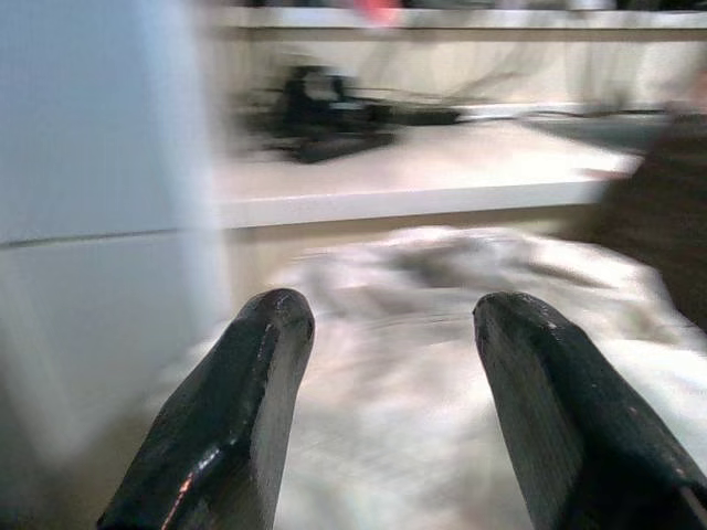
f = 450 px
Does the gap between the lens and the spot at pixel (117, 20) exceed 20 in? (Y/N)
N
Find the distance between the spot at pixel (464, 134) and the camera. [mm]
824 mm or so.
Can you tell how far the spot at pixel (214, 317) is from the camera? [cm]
About 34.5 cm.
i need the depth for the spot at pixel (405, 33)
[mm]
I'd say 896 mm.
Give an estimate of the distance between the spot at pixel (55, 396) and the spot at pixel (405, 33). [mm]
About 863 mm.
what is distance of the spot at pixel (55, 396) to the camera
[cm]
Maybe 33.1 cm.
